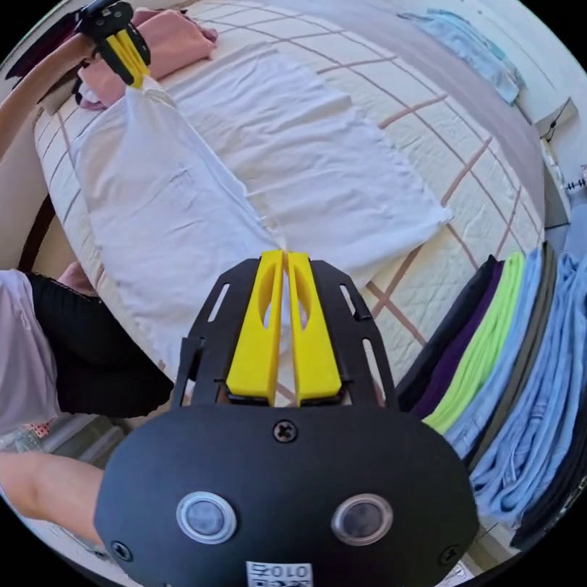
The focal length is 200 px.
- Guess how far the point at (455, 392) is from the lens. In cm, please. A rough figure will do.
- Around 19 cm.
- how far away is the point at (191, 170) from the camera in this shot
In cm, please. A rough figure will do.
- I'd estimate 24 cm.
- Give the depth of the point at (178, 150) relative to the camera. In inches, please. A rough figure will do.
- 9 in, roughly.
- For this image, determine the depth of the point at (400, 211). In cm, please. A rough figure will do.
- Close to 27 cm.
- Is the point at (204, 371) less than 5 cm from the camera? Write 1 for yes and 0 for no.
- 0
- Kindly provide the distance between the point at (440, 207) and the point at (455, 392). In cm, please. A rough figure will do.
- Roughly 29 cm in a straight line.
